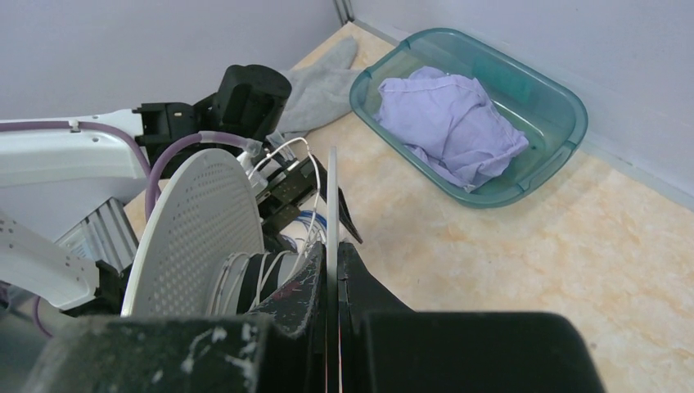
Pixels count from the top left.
the surface at (x=155, y=304) z distance from camera:
124 millimetres.
the surface at (x=220, y=193)-the surface at (x=394, y=142) closer to camera:
The surface at (x=220, y=193).
less depth (the surface at (x=13, y=164) vs the surface at (x=421, y=18)):
The surface at (x=13, y=164).
sensor-to-surface at (x=417, y=184) distance:
626 millimetres.
